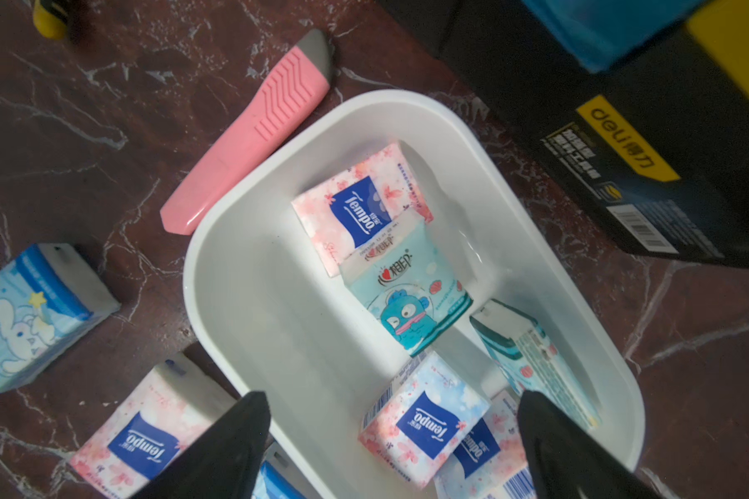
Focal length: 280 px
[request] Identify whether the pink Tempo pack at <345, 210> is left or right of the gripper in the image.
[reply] left
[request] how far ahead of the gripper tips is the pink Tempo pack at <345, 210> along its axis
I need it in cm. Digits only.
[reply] 9.9
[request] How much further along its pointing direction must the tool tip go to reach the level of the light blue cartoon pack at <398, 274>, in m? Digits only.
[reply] 0.067
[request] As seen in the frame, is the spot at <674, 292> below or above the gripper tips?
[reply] above
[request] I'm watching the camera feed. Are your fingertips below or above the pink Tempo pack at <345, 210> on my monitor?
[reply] below
